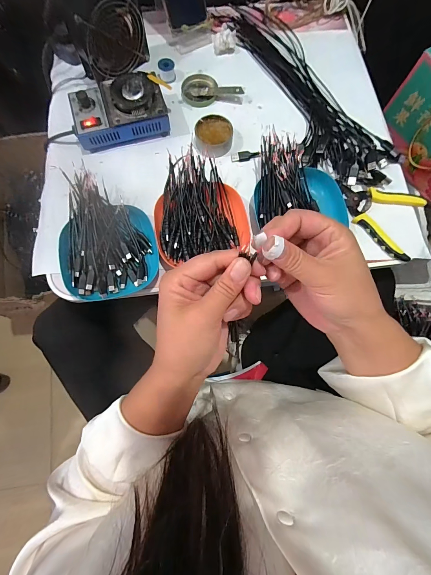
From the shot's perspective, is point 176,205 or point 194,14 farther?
point 194,14

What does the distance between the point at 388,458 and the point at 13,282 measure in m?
0.924

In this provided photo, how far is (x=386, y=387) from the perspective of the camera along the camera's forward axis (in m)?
0.269

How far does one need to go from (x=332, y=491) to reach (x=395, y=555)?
50 millimetres

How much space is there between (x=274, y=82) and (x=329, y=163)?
0.197m

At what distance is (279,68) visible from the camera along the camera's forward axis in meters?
0.537

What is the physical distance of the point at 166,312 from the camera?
0.229 m

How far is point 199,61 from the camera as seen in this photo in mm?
541

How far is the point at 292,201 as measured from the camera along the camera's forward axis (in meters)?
0.424

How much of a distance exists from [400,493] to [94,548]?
0.711ft

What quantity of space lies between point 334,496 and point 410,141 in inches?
33.96

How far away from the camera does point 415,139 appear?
72.7cm

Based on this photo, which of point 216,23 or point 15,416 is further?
point 15,416

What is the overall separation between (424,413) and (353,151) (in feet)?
1.344

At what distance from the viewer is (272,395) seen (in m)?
0.329

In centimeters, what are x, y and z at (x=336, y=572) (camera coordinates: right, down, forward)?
(7.1, 16.6, 16.5)

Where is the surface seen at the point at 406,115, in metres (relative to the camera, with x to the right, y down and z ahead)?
(0.479, -0.431, 0.709)

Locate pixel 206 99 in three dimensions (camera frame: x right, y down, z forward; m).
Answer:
(-0.016, -0.346, 0.521)

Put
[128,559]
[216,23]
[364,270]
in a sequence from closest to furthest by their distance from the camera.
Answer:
1. [128,559]
2. [364,270]
3. [216,23]

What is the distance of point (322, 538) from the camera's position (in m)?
0.182

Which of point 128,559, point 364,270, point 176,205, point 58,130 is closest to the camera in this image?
point 128,559

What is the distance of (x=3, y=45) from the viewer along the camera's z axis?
55.5cm
